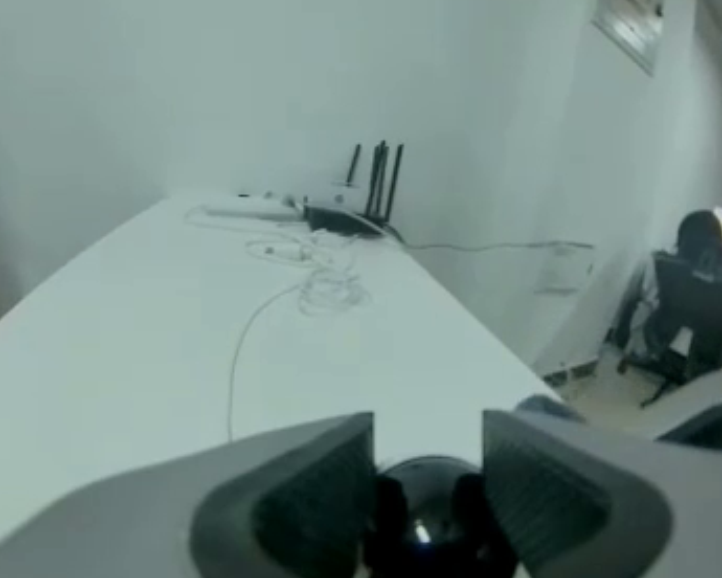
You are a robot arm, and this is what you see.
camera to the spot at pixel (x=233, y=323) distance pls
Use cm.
approximately 35.6 cm
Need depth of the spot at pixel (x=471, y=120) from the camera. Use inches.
approximately 35.5 in
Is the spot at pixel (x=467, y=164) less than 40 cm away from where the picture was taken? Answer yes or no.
no
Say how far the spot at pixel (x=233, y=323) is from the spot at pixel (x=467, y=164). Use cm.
approximately 92.0 cm
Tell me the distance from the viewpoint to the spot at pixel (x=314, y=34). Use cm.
approximately 69.7 cm
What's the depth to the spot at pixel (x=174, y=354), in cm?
approximately 29.5 cm
